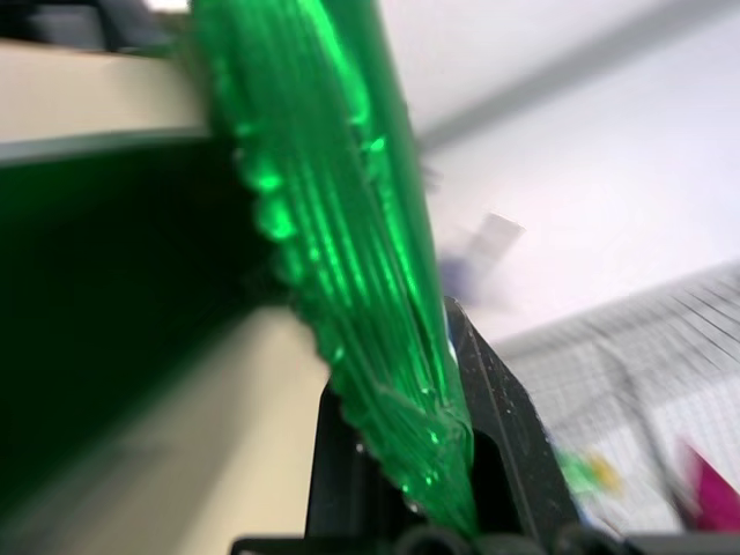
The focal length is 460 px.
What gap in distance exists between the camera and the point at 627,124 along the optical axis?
0.799m

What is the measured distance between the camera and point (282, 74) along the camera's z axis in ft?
0.206

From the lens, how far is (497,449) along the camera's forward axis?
0.199 feet

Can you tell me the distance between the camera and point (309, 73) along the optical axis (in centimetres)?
6.3

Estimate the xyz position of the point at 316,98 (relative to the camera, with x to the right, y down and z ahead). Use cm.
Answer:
(-0.8, -2.6, 6.4)

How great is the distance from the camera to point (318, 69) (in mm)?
63

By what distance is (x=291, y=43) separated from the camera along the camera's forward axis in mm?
62

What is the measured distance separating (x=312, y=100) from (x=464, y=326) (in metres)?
0.045

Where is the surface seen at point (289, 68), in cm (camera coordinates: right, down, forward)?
(-1.1, -2.9, 6.3)

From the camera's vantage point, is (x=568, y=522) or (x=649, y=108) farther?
(x=649, y=108)

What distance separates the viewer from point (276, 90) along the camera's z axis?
0.063 m

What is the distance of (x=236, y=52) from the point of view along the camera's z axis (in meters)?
0.061

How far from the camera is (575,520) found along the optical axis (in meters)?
0.057

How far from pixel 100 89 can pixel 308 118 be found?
133mm

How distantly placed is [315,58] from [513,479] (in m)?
0.062

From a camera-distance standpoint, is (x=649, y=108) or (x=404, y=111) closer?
(x=404, y=111)

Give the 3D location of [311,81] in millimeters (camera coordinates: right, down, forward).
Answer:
(-8, -28, 64)

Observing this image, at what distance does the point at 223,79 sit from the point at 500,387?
6.1 centimetres
